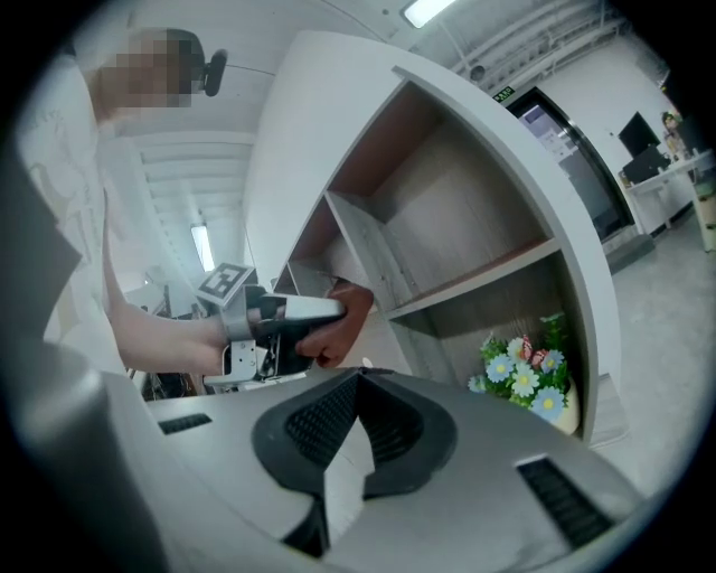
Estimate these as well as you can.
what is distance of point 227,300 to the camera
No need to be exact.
~154 millimetres.
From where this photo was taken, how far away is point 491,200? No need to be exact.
~227 millimetres.
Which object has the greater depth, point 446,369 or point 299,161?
Point 299,161.
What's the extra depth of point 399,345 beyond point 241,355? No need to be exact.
~127 millimetres.
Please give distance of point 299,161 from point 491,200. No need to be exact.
~744 millimetres.
